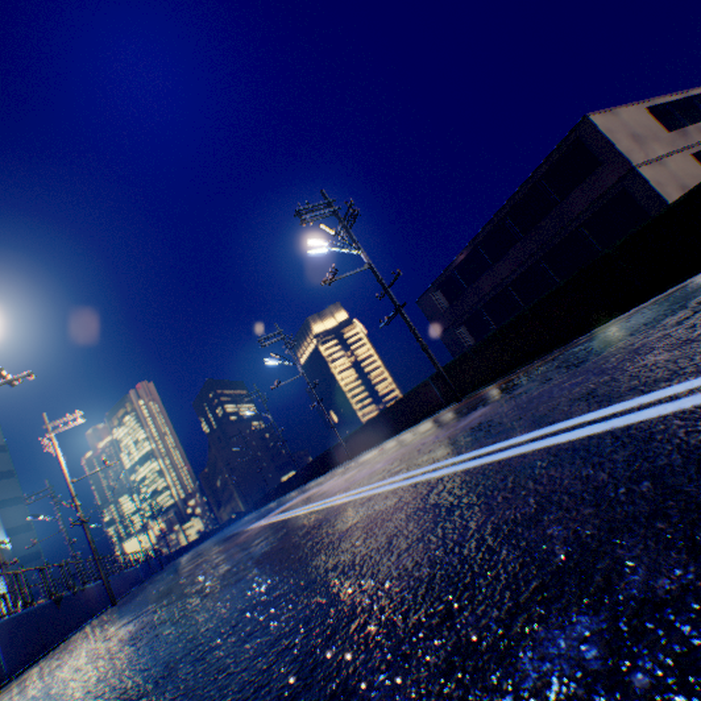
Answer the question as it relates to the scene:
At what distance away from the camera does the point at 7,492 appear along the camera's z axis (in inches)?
3037

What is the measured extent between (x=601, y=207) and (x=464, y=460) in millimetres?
19787

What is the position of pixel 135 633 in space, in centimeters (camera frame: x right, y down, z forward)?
(-250, 326, 497)

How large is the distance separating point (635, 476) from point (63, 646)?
48.1ft

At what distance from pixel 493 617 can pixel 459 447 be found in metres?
3.28

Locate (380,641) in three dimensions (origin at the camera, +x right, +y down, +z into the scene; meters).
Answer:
(0.09, 0.86, 1.31)

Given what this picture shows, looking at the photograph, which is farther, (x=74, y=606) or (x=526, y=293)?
(x=526, y=293)

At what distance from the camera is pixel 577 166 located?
19.3 metres

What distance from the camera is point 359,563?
2278 millimetres

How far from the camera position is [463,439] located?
15.4 feet

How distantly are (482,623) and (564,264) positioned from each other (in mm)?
23809

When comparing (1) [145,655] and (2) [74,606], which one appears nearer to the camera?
(1) [145,655]

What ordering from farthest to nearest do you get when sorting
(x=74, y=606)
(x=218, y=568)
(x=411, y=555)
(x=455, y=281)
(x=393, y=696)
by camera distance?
(x=455, y=281) → (x=74, y=606) → (x=218, y=568) → (x=411, y=555) → (x=393, y=696)

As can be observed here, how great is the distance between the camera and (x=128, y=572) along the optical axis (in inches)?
1145

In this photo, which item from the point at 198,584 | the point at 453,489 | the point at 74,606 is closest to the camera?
the point at 453,489

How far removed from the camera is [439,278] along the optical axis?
93.9 feet

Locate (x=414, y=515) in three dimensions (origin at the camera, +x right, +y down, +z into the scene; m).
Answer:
(0.38, 0.98, 2.58)

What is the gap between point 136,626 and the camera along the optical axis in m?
5.57

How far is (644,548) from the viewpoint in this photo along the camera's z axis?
100 cm

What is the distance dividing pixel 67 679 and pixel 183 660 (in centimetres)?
336

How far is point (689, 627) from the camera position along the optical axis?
73cm

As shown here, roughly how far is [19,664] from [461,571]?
46.7ft
